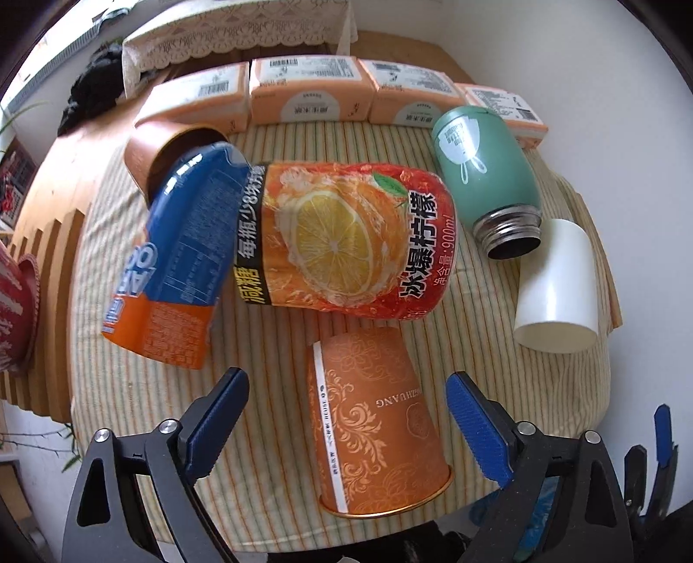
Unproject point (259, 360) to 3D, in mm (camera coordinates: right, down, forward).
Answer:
(-57, 42, 160)

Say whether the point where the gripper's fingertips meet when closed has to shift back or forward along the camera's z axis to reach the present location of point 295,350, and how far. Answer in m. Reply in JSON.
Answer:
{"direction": "forward", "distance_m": 0.036}

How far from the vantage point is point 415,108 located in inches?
8.44

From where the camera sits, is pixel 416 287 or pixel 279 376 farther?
pixel 279 376

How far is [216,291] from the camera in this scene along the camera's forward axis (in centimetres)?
13.4

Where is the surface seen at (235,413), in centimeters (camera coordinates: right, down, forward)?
(-4.6, 4.9, 9.5)

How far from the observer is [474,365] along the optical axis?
0.18 meters

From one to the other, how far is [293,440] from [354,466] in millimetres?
68

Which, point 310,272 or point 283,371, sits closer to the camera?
point 310,272

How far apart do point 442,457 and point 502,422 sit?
0.170 ft

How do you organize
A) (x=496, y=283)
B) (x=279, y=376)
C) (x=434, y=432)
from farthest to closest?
(x=496, y=283) → (x=279, y=376) → (x=434, y=432)

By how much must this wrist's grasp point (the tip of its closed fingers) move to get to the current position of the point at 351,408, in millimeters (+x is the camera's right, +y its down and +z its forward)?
(2, 15, -22)

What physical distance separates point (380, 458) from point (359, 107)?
0.896 ft

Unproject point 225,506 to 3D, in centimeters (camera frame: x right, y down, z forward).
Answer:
(-8.5, 14.9, 12.7)

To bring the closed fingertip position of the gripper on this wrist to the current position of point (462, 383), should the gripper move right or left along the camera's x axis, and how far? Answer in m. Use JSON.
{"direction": "right", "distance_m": 0.047}

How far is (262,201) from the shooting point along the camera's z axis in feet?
0.34

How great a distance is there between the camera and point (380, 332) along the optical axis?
0.13 m

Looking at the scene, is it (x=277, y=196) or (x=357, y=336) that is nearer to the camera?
(x=277, y=196)

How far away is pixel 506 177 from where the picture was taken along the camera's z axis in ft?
0.50

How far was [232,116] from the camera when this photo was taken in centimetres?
18.4

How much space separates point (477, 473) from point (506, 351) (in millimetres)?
105

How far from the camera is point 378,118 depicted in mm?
224

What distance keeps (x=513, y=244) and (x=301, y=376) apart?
184mm

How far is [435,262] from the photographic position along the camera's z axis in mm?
109

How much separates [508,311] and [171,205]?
0.839ft

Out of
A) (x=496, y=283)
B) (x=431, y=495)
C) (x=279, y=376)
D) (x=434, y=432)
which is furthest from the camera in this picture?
(x=496, y=283)

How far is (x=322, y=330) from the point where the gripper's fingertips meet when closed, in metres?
0.05
